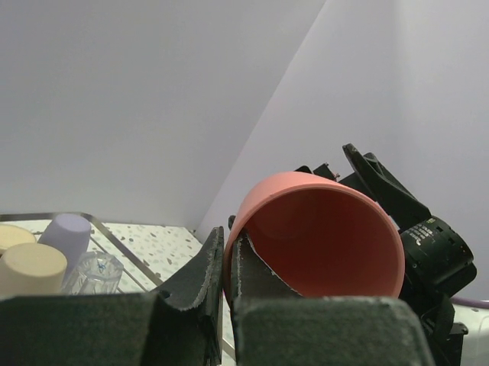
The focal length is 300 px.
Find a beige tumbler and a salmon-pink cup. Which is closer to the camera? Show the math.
Beige tumbler: at (33, 267), depth ≈ 31.0 cm
Salmon-pink cup: at (326, 239), depth ≈ 17.7 cm
Compare the depths: 17.7 < 31.0
Answer: salmon-pink cup
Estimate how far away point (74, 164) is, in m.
0.642
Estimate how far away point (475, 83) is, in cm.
66.1
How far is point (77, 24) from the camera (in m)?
0.521
